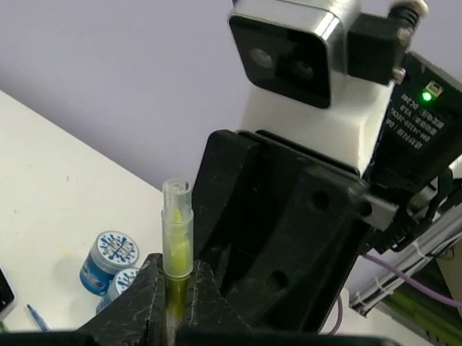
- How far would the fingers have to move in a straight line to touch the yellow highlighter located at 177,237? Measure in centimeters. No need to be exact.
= 4
